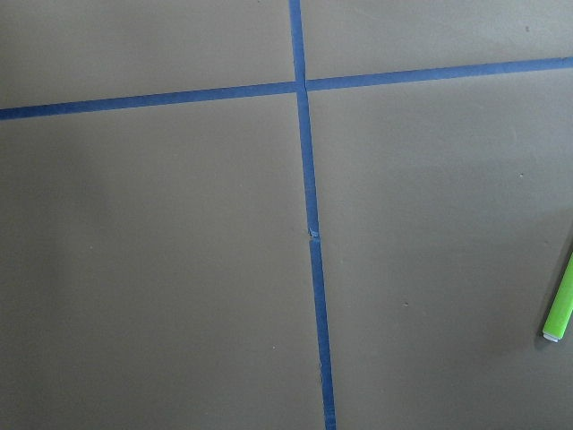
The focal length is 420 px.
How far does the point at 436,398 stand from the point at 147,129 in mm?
357

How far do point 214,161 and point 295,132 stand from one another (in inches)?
3.04

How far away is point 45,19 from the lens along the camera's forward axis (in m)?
0.375

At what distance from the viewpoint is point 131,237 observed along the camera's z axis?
14.89 inches

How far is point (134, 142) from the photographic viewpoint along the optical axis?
1.235 ft

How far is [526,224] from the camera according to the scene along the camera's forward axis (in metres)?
0.372

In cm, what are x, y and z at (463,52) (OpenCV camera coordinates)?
(15.7, -14.7, 36.9)

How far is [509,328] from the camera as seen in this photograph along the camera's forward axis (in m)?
0.374

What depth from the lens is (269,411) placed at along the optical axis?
38.0 cm

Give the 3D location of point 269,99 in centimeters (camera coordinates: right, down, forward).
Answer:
(-1.6, -10.5, 37.3)

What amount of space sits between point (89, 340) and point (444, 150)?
36.5cm

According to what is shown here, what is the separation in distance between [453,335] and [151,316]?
27.4 centimetres

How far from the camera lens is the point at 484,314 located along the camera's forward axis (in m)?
0.374

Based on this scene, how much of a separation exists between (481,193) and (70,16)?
40.3 cm

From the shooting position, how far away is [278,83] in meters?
0.373

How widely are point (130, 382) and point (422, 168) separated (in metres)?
0.328

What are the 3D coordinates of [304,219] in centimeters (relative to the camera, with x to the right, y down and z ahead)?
(1.6, 0.2, 37.5)

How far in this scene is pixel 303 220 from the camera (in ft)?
1.232
